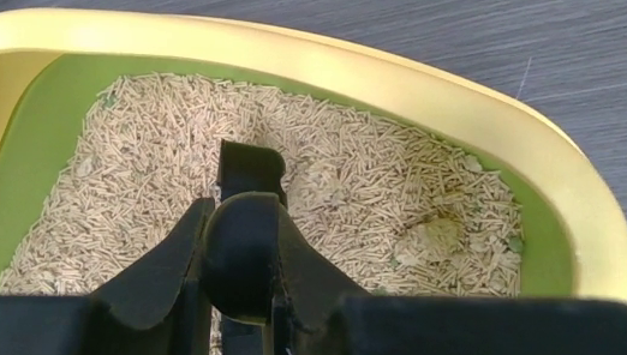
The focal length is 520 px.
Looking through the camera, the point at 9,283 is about 26 centimeters away.
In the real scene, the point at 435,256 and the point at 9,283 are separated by 22 centimeters, point to point.
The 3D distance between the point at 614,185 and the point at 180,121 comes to 23 centimeters.
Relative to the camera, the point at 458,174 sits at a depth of 26 centimeters.
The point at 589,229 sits 14 centimeters from the camera.
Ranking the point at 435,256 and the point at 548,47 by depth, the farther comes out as the point at 548,47.
